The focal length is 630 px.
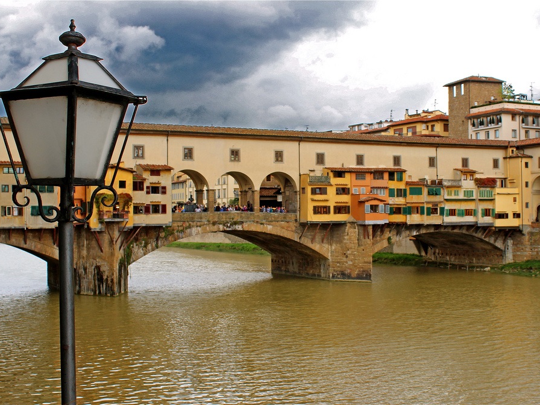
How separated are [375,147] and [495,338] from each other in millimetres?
16490

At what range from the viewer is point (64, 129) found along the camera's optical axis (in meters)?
3.36

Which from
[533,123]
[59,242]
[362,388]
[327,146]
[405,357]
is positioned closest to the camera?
[59,242]

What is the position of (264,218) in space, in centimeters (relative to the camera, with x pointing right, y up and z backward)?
(-27, -77, -3037)

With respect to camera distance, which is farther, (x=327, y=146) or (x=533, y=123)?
(x=533, y=123)

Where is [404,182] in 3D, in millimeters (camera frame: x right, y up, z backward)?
(7045, 1029, -32983)

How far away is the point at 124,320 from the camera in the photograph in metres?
21.2

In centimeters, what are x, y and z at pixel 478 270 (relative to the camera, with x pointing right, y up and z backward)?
(1212, -395, -3646)

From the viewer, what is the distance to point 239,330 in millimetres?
19893

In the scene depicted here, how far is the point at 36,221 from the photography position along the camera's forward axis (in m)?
24.7

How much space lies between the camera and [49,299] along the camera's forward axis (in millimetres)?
24973

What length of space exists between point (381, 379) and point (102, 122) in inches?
490

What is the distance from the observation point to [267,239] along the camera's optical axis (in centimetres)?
3354

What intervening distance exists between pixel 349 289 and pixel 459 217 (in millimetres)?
9393

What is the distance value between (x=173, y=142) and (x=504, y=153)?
20307 millimetres

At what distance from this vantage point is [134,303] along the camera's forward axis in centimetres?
2432

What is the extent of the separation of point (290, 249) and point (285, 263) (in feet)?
5.55

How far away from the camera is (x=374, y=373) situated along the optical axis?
15047 mm

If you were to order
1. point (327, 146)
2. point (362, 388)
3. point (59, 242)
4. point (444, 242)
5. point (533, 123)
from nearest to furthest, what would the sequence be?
point (59, 242) → point (362, 388) → point (327, 146) → point (444, 242) → point (533, 123)

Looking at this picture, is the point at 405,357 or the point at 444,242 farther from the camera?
the point at 444,242

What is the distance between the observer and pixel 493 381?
14.5 m

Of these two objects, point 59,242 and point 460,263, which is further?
point 460,263

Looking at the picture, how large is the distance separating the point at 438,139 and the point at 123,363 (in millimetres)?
24900
